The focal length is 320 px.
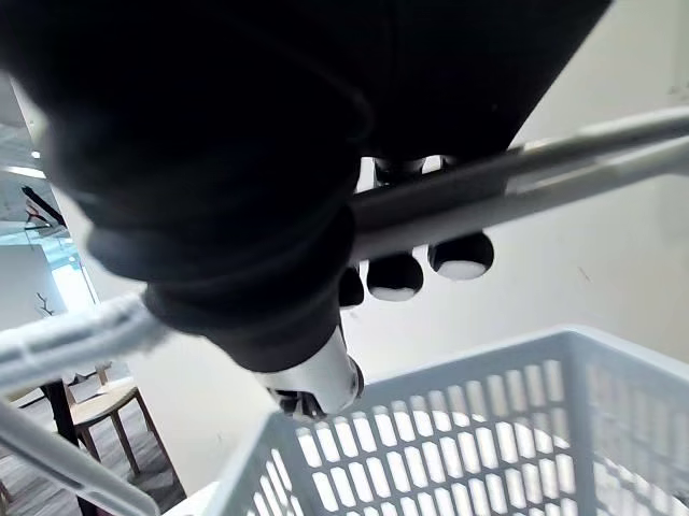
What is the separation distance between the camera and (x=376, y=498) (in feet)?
0.847

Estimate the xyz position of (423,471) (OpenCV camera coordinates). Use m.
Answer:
(0.068, 0.157, 0.254)

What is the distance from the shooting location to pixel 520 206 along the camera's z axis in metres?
0.093

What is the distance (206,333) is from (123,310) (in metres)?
0.040

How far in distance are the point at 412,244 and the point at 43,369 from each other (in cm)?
10.8

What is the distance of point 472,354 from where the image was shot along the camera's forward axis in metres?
0.247

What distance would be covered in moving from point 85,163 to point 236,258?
0.078ft

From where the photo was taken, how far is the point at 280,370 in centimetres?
9.3

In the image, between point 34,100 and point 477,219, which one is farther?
point 477,219

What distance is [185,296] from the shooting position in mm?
63

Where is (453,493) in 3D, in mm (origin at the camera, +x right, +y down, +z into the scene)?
(91, 173, 251)

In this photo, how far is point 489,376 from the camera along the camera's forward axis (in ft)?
0.804

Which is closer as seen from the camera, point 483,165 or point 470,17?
point 470,17

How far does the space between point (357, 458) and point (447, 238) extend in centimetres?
22.8

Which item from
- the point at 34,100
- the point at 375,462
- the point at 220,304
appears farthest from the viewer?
the point at 375,462

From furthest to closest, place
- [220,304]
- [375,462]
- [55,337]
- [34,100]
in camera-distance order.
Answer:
[375,462] → [55,337] → [220,304] → [34,100]

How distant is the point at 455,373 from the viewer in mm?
246

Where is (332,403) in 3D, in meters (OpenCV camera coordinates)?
(-0.001, 0.048, 0.117)

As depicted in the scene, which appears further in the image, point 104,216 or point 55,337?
point 55,337

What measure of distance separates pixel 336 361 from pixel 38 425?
0.323 feet

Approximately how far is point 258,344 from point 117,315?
4.6 cm

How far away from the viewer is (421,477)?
0.830 ft

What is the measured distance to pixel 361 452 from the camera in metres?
0.257
